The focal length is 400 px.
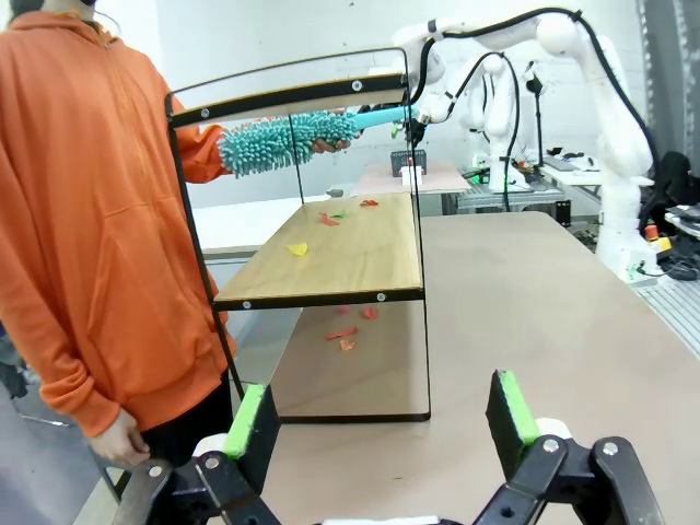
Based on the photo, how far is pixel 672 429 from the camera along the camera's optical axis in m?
0.300

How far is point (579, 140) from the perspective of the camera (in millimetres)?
3198

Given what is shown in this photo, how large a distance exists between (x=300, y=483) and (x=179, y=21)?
2441 mm

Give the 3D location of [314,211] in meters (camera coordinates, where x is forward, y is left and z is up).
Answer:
(0.653, 0.060, 0.095)

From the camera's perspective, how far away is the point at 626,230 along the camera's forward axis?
834 millimetres

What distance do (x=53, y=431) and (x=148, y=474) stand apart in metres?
2.129

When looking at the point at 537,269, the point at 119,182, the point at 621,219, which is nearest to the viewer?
the point at 119,182

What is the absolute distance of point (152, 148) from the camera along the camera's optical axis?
54.5cm

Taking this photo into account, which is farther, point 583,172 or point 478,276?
point 583,172

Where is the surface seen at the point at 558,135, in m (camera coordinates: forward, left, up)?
(3.212, -1.944, 1.249)

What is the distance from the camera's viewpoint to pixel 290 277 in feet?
1.297

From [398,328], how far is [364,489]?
290 millimetres

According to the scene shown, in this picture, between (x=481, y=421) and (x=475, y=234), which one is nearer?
(x=481, y=421)

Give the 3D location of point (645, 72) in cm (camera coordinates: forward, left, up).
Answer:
(260.7, -274.8, 182.3)

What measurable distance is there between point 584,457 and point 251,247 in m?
1.077

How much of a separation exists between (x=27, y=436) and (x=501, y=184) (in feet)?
9.293

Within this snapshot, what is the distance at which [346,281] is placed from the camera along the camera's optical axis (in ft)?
1.217

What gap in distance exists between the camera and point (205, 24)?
84.84 inches

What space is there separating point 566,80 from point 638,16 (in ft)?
3.428

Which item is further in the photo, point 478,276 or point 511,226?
point 511,226

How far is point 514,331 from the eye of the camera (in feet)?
1.751

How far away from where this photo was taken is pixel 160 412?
1.760 ft

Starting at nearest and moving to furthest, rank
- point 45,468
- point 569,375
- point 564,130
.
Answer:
point 569,375
point 45,468
point 564,130
